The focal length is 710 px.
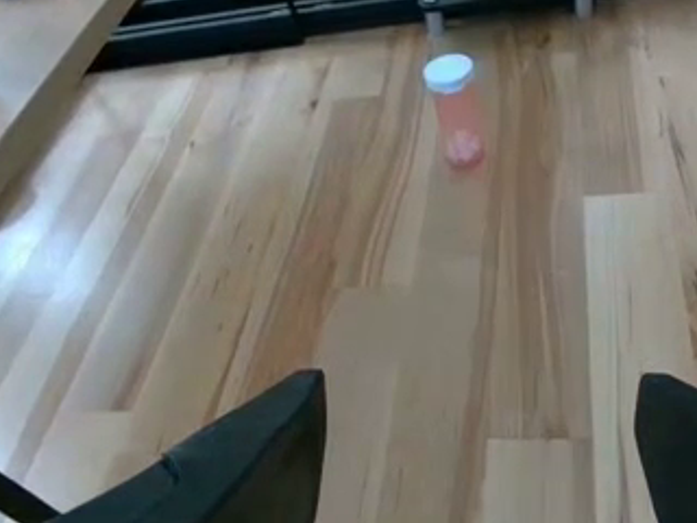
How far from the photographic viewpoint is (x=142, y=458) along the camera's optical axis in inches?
13.28

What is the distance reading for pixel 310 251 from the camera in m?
0.399

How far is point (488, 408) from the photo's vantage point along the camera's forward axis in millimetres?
300

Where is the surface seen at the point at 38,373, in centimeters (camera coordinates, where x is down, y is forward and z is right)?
(6.0, 39.4, -16.3)

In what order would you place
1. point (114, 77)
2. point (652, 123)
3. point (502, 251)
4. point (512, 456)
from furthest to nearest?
point (114, 77)
point (652, 123)
point (502, 251)
point (512, 456)

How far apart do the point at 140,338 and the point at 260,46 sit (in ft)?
0.911

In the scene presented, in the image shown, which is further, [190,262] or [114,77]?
[114,77]

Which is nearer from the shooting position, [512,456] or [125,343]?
[512,456]

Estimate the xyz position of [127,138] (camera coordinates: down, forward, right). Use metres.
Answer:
(-0.088, 0.534, -0.157)

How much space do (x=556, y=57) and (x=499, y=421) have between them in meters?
0.269

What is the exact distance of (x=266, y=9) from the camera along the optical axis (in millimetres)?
568

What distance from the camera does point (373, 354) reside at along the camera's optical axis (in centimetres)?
33.8

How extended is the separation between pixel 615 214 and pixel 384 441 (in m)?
0.166

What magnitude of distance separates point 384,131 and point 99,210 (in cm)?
19.3

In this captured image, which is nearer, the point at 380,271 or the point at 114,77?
the point at 380,271

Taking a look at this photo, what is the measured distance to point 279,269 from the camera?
15.59 inches

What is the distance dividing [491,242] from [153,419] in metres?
0.189

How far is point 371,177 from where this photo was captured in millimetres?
427

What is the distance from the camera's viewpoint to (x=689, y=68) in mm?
411

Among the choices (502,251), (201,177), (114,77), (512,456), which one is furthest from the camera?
(114,77)

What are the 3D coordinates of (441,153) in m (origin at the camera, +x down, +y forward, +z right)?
(-0.065, 0.423, 0.057)

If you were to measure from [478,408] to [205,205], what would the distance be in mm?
231

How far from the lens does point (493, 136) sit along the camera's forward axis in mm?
421
